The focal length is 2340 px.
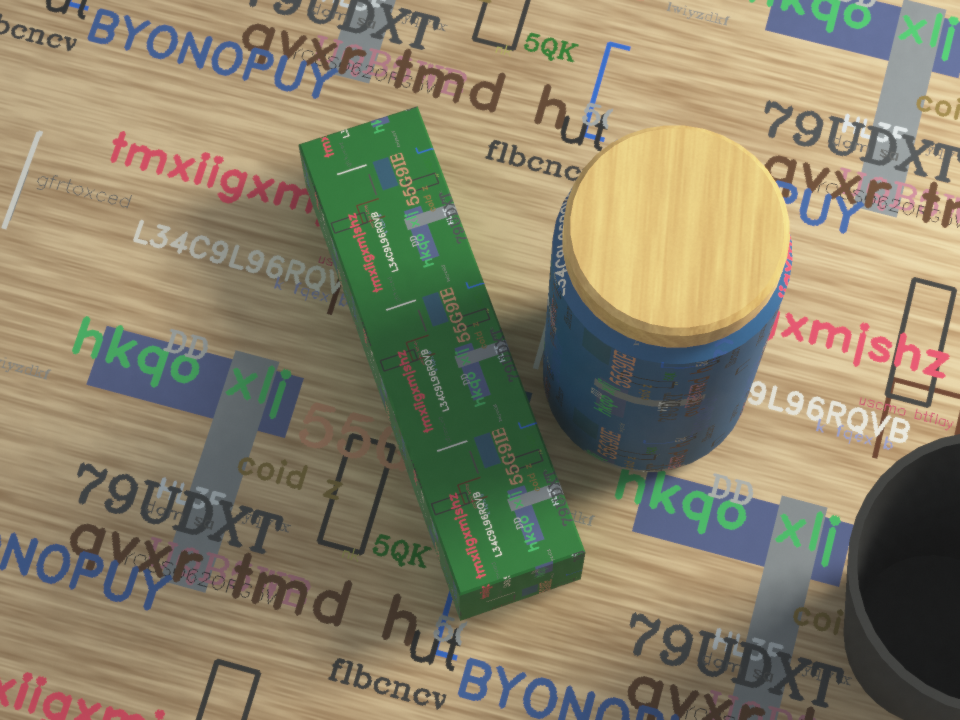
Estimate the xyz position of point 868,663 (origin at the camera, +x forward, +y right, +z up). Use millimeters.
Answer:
(767, 127, -99)

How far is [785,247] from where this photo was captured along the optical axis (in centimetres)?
71.9

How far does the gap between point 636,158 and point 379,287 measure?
0.137 m

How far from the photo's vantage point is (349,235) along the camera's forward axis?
32.89 inches

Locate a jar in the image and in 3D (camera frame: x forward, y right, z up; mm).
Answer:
(662, 295), at (713, 56, 20)

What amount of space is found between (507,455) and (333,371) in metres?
0.088

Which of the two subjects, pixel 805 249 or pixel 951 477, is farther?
pixel 805 249

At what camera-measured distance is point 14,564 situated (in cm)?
84.1

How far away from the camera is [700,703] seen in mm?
825

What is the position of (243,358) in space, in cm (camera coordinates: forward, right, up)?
(86.5, -8.7, 0.1)

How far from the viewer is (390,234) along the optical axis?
0.836m

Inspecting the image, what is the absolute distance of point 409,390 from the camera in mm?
817

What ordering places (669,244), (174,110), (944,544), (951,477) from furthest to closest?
(174,110), (944,544), (951,477), (669,244)

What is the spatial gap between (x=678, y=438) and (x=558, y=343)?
61 millimetres

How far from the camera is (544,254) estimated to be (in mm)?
878

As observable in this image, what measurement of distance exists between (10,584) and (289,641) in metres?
0.103

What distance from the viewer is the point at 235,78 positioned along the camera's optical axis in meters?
0.901
